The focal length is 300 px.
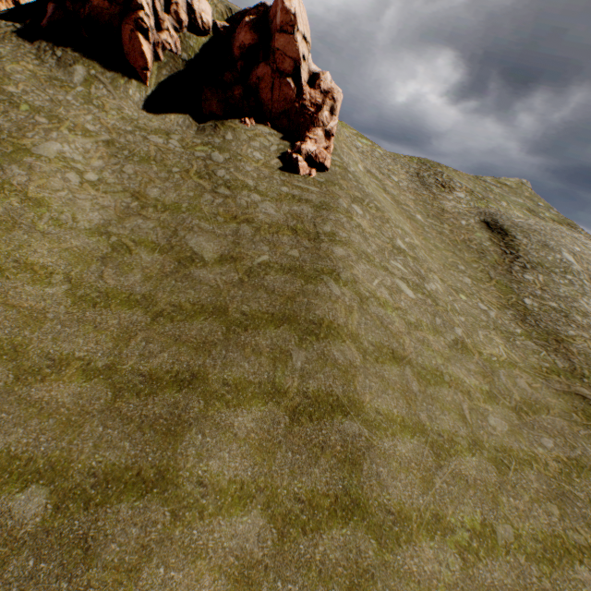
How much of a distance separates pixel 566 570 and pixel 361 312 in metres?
11.4

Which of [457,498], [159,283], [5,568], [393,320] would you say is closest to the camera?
[5,568]

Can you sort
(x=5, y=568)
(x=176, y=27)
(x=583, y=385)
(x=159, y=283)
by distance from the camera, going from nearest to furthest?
(x=5, y=568)
(x=159, y=283)
(x=583, y=385)
(x=176, y=27)

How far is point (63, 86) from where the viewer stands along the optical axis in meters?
18.2

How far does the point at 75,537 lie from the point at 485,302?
25.8 meters

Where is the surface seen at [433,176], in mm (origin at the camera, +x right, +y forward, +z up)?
(19228, 41156, 16527)

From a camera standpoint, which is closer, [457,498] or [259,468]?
[259,468]

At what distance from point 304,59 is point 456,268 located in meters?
20.5

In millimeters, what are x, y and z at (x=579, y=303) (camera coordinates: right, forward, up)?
(23903, 24875, -661)

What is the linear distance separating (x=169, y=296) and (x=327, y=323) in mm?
6988

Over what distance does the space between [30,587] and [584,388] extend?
84.2 feet

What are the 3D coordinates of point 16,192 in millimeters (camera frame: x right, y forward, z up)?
(-12289, 13000, 4530)

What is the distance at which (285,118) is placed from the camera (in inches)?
930

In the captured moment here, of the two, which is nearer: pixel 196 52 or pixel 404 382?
pixel 404 382

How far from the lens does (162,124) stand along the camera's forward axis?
66.2ft

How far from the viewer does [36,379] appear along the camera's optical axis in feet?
31.6

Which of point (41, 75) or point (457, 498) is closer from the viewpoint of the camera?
point (457, 498)

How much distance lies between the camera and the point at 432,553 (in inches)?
361

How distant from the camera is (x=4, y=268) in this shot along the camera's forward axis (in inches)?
440

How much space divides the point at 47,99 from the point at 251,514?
23.6 metres

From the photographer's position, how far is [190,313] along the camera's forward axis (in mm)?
12469

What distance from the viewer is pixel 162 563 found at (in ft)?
24.0

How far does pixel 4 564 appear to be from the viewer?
692cm
